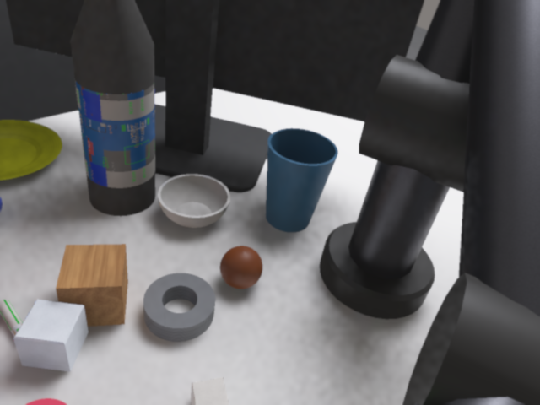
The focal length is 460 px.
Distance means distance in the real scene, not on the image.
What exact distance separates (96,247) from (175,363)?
12.3 cm

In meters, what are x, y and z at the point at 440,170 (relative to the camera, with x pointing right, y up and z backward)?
(0.135, 0.025, -0.363)

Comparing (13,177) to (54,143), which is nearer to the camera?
(13,177)

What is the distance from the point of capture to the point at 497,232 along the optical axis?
242 millimetres

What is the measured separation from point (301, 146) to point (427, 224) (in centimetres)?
18.4

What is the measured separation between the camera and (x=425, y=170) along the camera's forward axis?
373 millimetres

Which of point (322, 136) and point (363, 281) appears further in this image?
point (322, 136)

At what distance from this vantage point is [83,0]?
56.6cm

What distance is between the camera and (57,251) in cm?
46.9

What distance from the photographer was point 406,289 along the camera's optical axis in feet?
1.47

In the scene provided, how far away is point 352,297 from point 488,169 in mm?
224

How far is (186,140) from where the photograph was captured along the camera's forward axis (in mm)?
623

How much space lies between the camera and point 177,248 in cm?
49.7

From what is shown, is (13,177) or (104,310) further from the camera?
(13,177)

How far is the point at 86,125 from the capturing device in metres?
0.46

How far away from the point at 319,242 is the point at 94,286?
0.26 m

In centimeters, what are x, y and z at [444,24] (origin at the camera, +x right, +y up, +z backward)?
(13.8, 14.1, -36.5)
